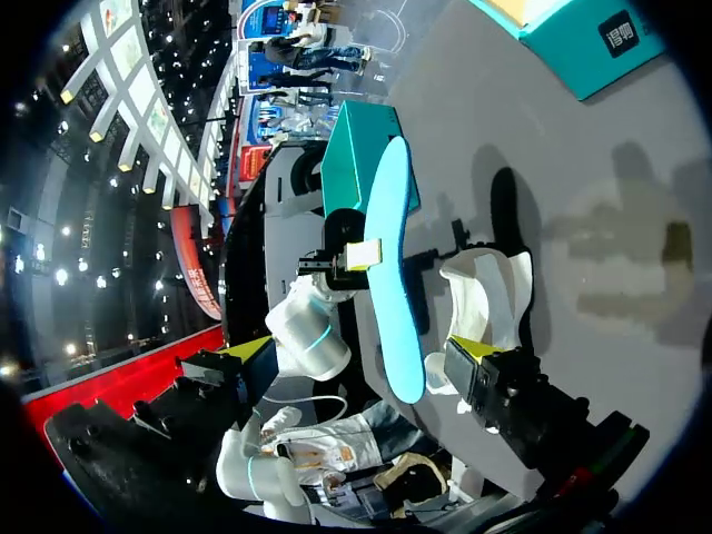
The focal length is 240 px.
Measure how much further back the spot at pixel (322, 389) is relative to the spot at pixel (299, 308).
2023 millimetres more distance.
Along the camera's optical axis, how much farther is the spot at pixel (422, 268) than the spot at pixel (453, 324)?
Depth difference is 234 millimetres.
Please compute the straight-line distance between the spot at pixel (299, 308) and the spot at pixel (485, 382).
Roughly 382 millimetres in a straight line.
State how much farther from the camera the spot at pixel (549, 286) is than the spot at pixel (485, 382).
Around 161 millimetres deeper.
